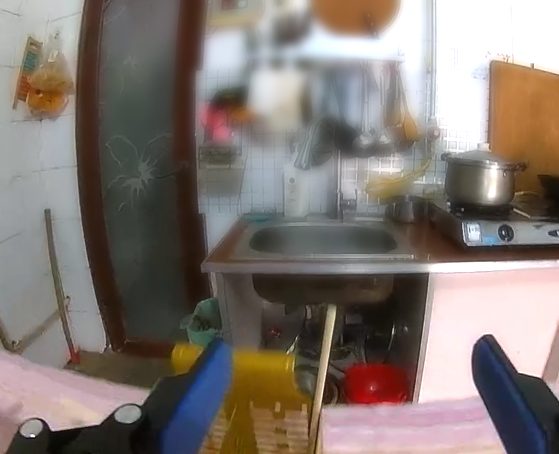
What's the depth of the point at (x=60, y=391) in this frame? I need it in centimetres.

around 44 centimetres

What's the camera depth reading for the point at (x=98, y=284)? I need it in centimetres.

around 174 centimetres

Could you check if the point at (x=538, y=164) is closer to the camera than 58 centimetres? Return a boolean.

false

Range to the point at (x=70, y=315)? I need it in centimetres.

around 177 centimetres

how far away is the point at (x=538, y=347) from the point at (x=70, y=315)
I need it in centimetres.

around 221 centimetres

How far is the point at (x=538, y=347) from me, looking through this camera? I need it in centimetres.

around 104 centimetres

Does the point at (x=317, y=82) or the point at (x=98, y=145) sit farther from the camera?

the point at (x=98, y=145)

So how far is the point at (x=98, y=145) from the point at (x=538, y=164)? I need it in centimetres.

around 200 centimetres

